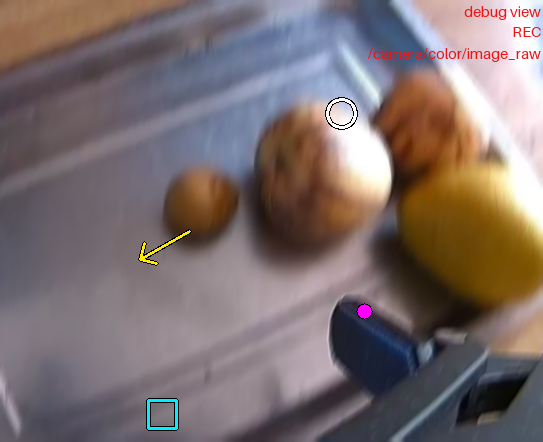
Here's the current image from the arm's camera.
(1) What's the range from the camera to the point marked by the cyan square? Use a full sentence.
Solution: From where the picture was taken, the point marked by the cyan square is about 202 mm away.
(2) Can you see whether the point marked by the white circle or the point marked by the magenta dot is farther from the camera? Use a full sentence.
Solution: When the point marked by the white circle and the point marked by the magenta dot are compared by camera distance, the farther is the point marked by the white circle.
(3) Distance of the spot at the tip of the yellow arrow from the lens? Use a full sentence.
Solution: The spot at the tip of the yellow arrow appears at a camera distance of 221 mm.
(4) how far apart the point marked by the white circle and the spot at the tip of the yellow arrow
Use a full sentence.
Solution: The spot at the tip of the yellow arrow lies at a distance from the point marked by the white circle of about 98 mm.
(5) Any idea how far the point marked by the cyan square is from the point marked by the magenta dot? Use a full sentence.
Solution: The straight-line distance between the point marked by the cyan square and the point marked by the magenta dot is 108 mm.
